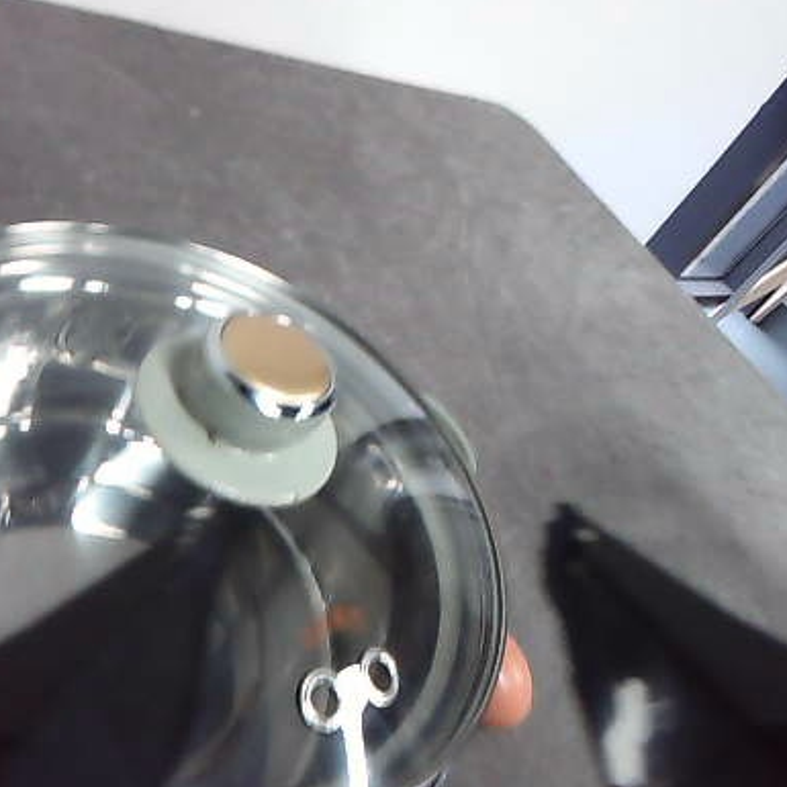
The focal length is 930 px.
Project the fingertip-to-brown egg @ (514, 696) vector onto the approach axis: how long is it? (Unit: centimeters) Roughly is fine. Spell it out.
Answer:
Twenty-five centimetres.
Left of the end effector or right of it, where's the lid @ (50, 391)?
Answer:
Left.
Report the horizontal and vertical correction that brings the gripper in line with the brown egg @ (514, 696). (Unit: centimeters) Roughly is fine. Spell it out.
Answer:
Six centimetres to the right, then twenty-four centimetres down.
How far forward is the lid @ (50, 391), measured from the fingertips along where the gripper points? (Unit: centimeters) Roughly is fine. Spell it out.
Answer:
Twenty-two centimetres.
